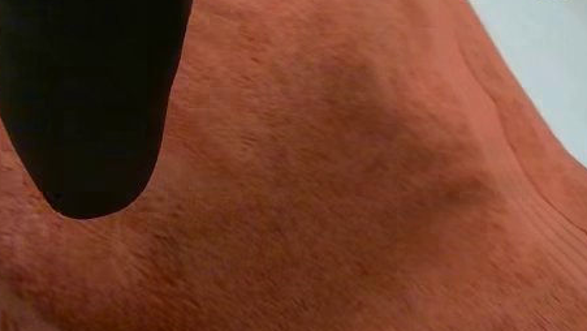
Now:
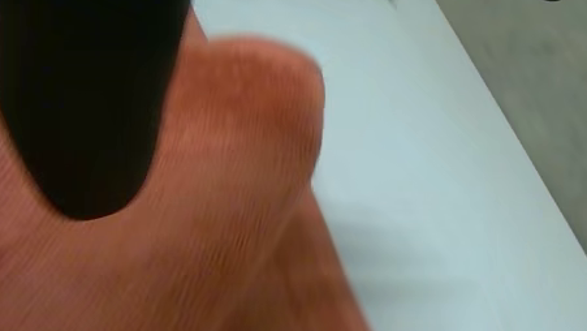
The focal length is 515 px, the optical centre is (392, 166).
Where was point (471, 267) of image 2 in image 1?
[558, 43]
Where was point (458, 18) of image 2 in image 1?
out of view
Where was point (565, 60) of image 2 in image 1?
out of view
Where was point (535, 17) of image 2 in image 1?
out of view
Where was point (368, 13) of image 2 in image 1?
out of view
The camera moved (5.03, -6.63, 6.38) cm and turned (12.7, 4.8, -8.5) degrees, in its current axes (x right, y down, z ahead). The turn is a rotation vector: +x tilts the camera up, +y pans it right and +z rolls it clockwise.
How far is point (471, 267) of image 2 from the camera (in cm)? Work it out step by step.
In image 1: (558, 43)
Lens distortion: small
Corrected for the turn = (558, 43) rotated by (-12.7, -4.8, 8.5) degrees = (516, 182)
Disparity in y = 182 - 267 = -85 px
Pixels from centre = 182 - 166 = 16 px
Depth = (focal length * move down - pixels from centre * move ahead) / disparity = (515 * (-6.63) - 16 * 6.38) / (-85) = (-3414.45 - 102.08) / (-85) = -3516.53 / (-85) = 41.4 cm
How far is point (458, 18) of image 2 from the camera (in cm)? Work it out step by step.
In image 1: out of view, so can't triangulate
Depth ≈ 81.0 cm
